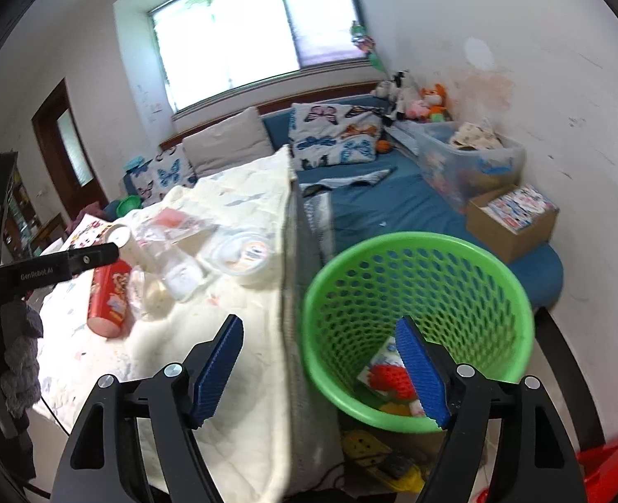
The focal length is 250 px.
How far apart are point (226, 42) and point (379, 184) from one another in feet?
7.080

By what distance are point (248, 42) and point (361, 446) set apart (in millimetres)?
2805

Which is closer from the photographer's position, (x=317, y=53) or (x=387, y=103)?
(x=387, y=103)

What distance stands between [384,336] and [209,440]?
369mm

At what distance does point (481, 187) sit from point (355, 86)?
1.483 m

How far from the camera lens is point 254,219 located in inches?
16.52

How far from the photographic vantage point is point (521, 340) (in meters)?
0.178

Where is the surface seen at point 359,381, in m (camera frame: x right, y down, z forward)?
(0.086, 0.223, 0.392)

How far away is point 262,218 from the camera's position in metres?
0.413

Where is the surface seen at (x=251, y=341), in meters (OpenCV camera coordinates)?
(-0.056, 0.086, 0.230)

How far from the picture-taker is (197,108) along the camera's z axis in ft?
6.802

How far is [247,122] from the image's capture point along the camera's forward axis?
4.847ft

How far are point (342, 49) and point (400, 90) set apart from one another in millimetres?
1136

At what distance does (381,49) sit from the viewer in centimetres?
152.3

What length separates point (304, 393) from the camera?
0.656 feet

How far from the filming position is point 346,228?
2.911 ft

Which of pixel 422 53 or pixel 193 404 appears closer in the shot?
pixel 193 404

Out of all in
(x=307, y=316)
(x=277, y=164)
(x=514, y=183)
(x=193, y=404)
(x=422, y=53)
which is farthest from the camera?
(x=422, y=53)

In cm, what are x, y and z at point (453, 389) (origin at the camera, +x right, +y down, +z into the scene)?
(4.6, 4.5, 6.3)

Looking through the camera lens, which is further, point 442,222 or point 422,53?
point 422,53

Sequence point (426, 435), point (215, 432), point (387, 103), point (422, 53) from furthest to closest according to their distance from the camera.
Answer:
point (387, 103) > point (422, 53) > point (426, 435) > point (215, 432)

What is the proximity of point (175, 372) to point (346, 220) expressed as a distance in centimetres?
88.5

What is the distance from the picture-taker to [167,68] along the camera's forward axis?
5.974ft
